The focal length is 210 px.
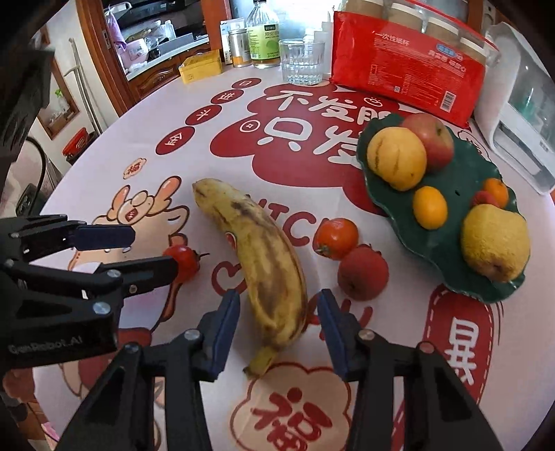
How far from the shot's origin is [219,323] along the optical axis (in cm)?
8.5

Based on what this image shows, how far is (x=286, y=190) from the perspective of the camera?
0.18 m

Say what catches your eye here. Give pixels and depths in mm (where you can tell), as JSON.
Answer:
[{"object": "white appliance", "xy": [520, 104]}, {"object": "spotted banana", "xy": [258, 263], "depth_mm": 117}, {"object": "green leaf-shaped plate", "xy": [447, 243], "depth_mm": 138}, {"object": "yellow box", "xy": [201, 66], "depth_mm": 351}, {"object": "glass", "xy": [301, 60]}, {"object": "red fruit", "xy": [362, 272], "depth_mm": 115}]

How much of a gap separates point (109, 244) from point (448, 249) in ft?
0.89

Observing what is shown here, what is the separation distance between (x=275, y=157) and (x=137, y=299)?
0.18 m

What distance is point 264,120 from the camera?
244mm

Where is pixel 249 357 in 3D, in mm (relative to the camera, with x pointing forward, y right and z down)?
(121, -19, 76)

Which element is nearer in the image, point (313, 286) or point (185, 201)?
point (313, 286)

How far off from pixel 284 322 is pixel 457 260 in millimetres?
146

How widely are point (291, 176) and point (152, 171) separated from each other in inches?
6.57

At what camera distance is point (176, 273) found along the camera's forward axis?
12.1 cm

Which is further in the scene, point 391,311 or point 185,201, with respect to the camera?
point 185,201

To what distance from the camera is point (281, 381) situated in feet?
0.37

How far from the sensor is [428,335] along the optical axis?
0.11 m

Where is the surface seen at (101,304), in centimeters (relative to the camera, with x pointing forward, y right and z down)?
(5.3, -6.3, 2.4)

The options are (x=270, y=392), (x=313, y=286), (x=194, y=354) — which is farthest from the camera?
(x=313, y=286)

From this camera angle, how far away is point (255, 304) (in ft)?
0.37

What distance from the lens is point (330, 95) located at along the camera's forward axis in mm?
280
